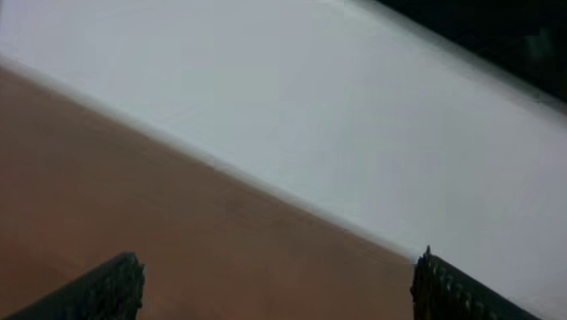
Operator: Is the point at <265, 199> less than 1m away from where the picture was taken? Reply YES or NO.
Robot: YES
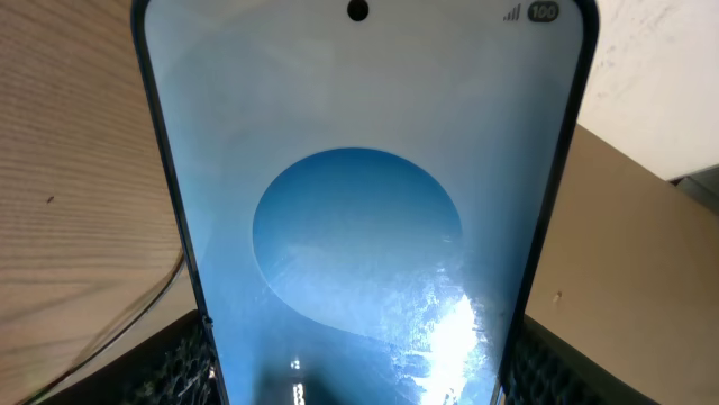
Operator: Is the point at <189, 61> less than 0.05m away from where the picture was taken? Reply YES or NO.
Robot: NO
